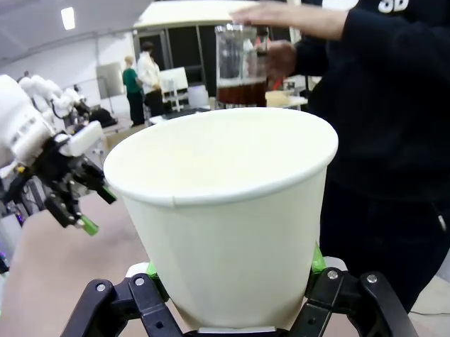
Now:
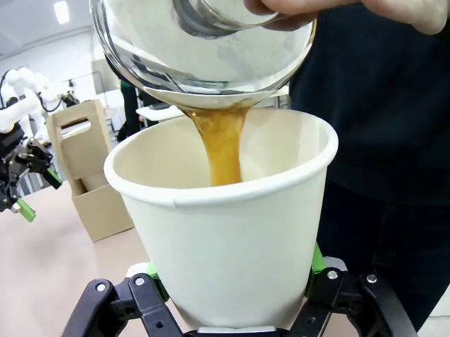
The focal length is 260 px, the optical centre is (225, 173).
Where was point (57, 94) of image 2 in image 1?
[70, 102]
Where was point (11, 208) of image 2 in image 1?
[74, 224]
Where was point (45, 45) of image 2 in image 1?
[51, 49]
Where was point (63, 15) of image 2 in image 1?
[69, 21]
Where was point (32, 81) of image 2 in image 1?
[44, 89]
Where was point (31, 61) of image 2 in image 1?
[37, 66]
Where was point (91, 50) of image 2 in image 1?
[96, 55]
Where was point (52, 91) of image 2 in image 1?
[65, 98]
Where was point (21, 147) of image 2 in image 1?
[78, 167]
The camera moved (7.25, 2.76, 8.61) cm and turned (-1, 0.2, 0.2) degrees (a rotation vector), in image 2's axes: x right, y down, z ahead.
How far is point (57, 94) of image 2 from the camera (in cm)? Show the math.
In image 1: (70, 102)
Lens distortion: too large to triangulate
Depth ≈ 176.9 cm
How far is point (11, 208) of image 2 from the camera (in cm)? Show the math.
In image 1: (74, 224)
Lens distortion: too large to triangulate
Depth ≈ 28.6 cm
